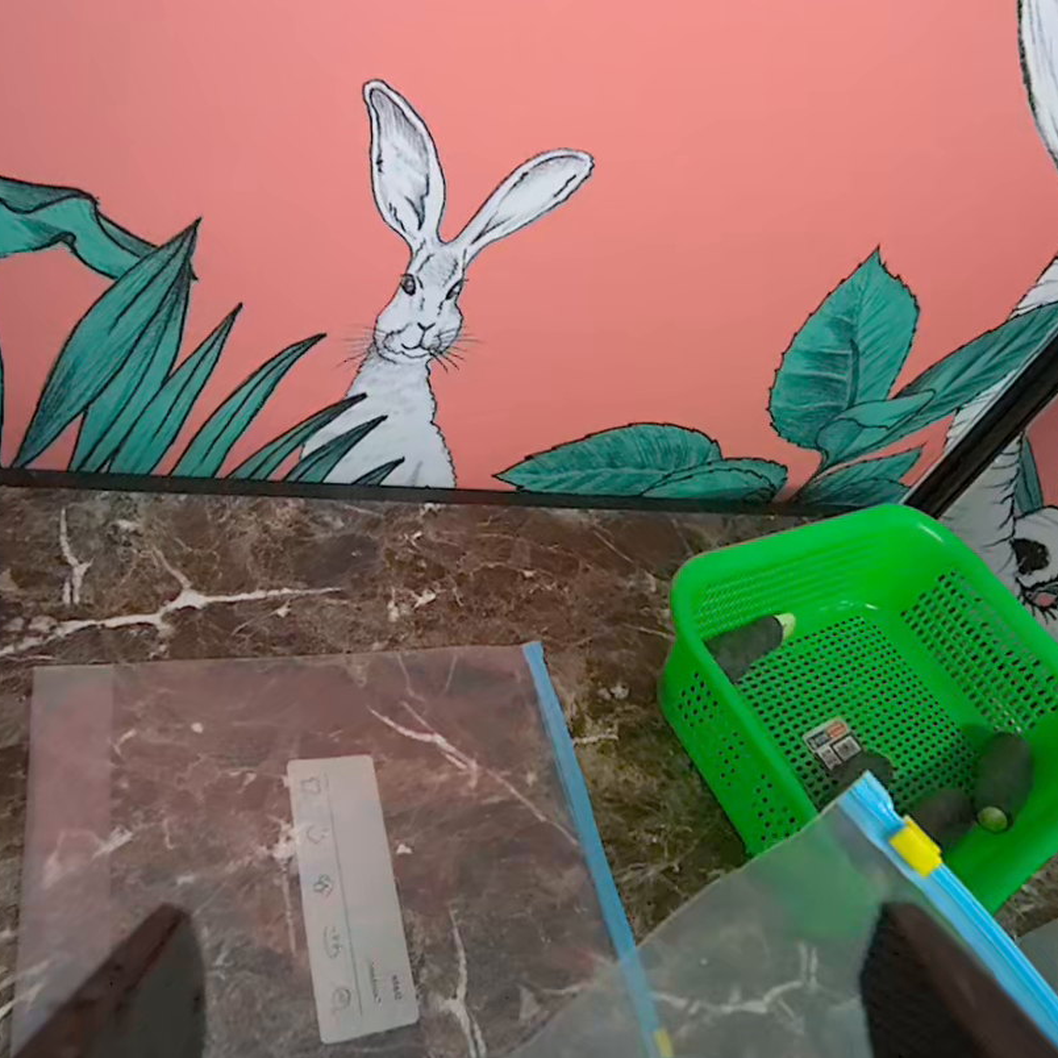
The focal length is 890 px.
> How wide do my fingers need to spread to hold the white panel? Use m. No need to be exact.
Roughly 0.05 m.
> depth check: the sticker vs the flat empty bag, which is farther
The sticker.
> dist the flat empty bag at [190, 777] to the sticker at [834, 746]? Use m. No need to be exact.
Roughly 0.48 m.
